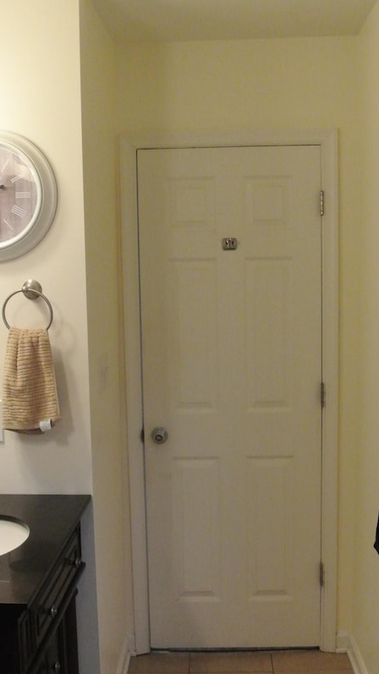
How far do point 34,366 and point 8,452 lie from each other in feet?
1.04

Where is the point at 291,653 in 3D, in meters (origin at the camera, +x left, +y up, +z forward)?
(-0.42, -1.30, 2.66)

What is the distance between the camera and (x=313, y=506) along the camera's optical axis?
2.61 m

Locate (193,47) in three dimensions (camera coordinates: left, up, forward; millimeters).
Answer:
(-14, 1079, 2525)

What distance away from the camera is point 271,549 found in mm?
2633

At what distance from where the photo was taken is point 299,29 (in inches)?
95.7

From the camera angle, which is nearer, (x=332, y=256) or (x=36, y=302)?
(x=36, y=302)

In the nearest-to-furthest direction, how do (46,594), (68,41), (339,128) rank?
(46,594) < (68,41) < (339,128)

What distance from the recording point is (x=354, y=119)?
8.26 ft

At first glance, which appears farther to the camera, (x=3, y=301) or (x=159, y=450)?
(x=159, y=450)

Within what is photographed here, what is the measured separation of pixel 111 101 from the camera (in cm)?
248

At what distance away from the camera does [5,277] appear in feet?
6.53

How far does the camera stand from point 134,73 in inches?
100

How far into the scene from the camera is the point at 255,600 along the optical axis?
266 centimetres

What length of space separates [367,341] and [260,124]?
0.91 meters

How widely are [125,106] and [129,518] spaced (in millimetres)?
1608

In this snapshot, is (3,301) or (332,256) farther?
(332,256)

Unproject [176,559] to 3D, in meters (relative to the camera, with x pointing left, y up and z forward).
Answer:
(0.05, -0.90, 2.65)

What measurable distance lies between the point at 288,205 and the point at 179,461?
1.08 metres

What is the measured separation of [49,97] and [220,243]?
0.86 m

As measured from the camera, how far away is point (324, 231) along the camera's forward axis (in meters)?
2.53

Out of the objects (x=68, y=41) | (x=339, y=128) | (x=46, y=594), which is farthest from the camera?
(x=339, y=128)

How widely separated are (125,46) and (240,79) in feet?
1.48
